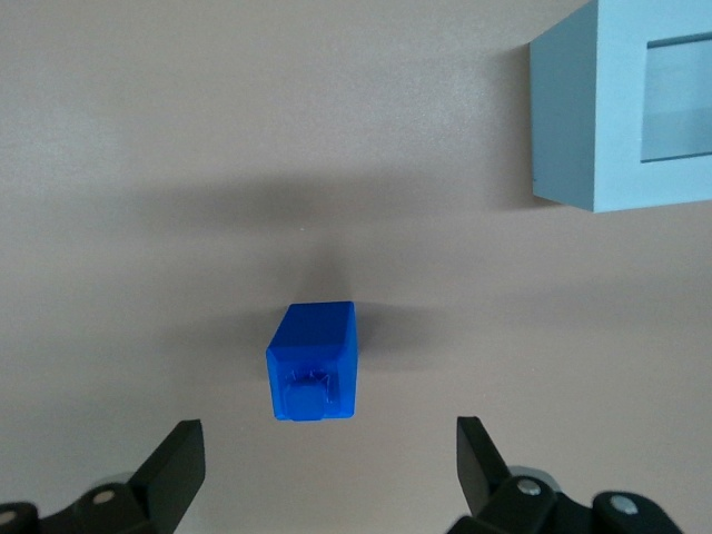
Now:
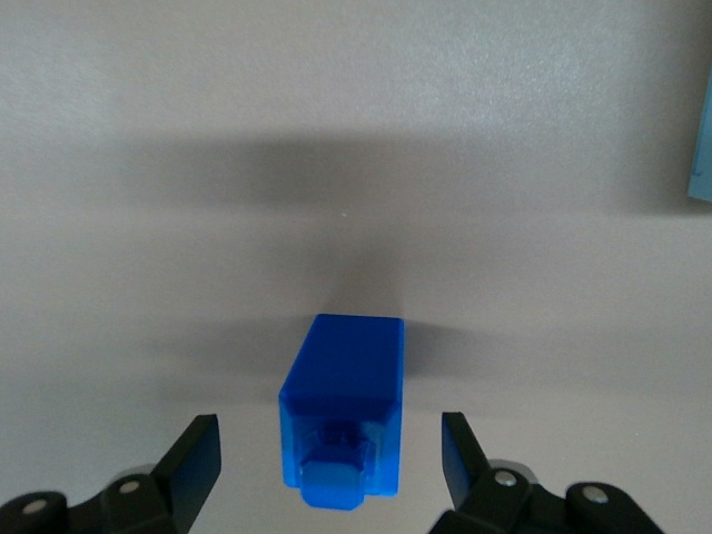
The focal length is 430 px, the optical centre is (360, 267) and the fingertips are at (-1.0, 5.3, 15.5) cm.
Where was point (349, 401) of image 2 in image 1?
[314, 350]
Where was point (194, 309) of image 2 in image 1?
[197, 311]
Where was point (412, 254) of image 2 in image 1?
[354, 253]
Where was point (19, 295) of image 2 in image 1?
[58, 316]
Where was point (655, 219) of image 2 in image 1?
[515, 213]
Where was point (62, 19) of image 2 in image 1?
[88, 109]
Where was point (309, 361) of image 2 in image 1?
[285, 331]
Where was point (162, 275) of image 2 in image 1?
[172, 287]
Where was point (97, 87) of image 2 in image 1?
[116, 154]
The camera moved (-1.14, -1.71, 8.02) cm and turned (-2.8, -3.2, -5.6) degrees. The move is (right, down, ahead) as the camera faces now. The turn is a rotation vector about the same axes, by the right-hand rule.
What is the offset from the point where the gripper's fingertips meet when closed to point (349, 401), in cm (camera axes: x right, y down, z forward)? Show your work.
Match in image 1: (314, 350)
Lens distortion: small
Without the rotation = (314, 350) rotated by (2.8, 3.2, 5.6) degrees = (332, 324)
Parallax in y = 324 - 401 = -77 px
Pixels from centre = 324 - 267 = 57 px
Depth = (focal length * move down - pixels from centre * move ahead) / parallax = (430 * (-1.71) - 57 * 8.02) / (-77) = (-735.3 - 457.14) / (-77) = -1192.44 / (-77) = 15.5 cm
Right of the camera = (x - centre x) * depth / focal length = (349 - 360) * 15.5 / 430 = -0.4 cm
Down from the camera = (y - centre y) * depth / focal length = (401 - 267) * 15.5 / 430 = 4.8 cm
Offset = (right, down, depth) - fingertips = (-0.4, 4.8, 15.5) - (-1.0, 5.3, 15.5) = (0.6, -0.5, 0.0) cm
Is that point where the fingertips would close? yes
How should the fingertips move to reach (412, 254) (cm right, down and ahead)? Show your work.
Match in image 1: (354, 253)
Lens distortion: small
Without the rotation = (354, 253) rotated by (2.8, 3.2, 5.6) degrees = (380, 233)
Parallax in x = 380 - 412 = -32 px
Pixels from centre = 380 - 360 = 20 px
Depth = (focal length * move right - pixels from centre * move ahead) / parallax = (430 * (-1.14) - 20 * 8.02) / (-32) = (-490.2 - 160.4) / (-32) = -650.6 / (-32) = 20.3 cm
Right of the camera = (x - centre x) * depth / focal length = (412 - 360) * 20.3 / 430 = 2.5 cm
Down from the camera = (y - centre y) * depth / focal length = (254 - 267) * 20.3 / 430 = -0.6 cm
Offset = (right, down, depth) - fingertips = (2.5, -0.6, 20.3) - (-1.0, 5.3, 15.5) = (3.5, -5.9, 4.8) cm
Is that point where the fingertips would close? no
